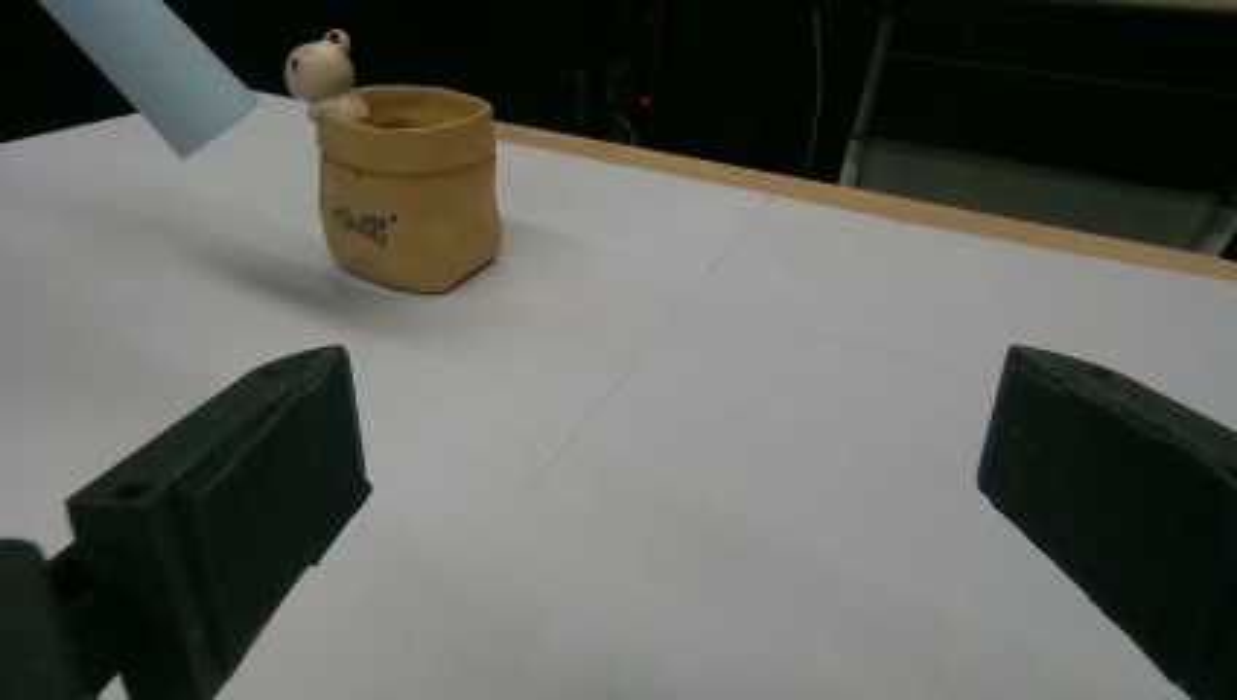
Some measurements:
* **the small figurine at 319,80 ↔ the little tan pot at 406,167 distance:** 0.050 m
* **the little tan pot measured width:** 0.078 m
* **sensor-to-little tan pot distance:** 0.259 m
